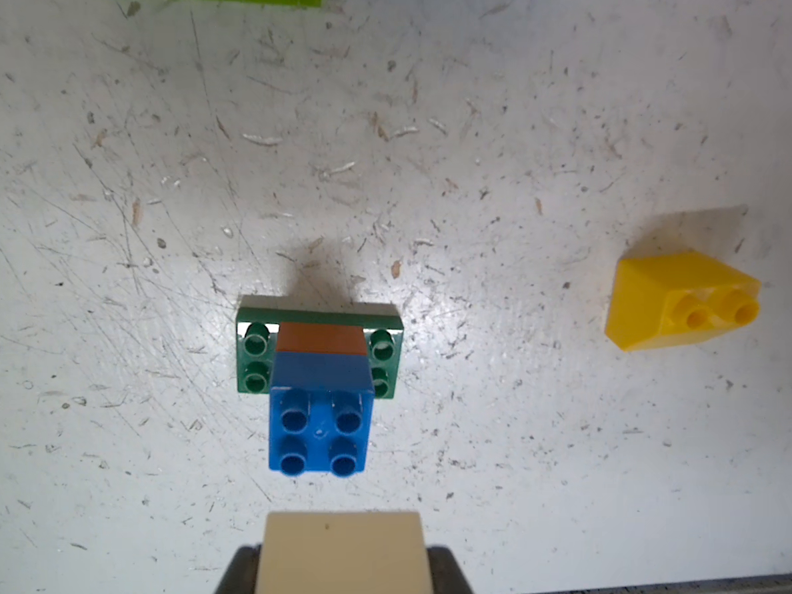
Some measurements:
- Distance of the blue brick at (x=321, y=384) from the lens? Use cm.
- 13.0 centimeters
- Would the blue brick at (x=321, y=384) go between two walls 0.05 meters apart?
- yes
